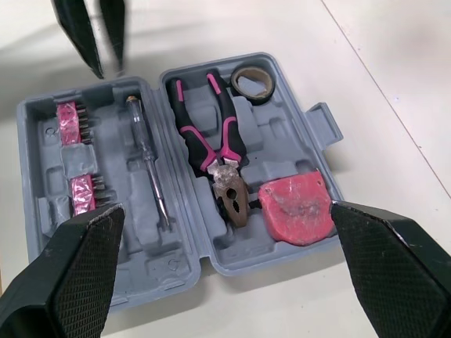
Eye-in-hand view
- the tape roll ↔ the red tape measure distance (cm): 13.7
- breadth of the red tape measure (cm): 5.6
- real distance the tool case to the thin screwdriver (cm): 8.6
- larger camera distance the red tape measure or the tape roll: tape roll
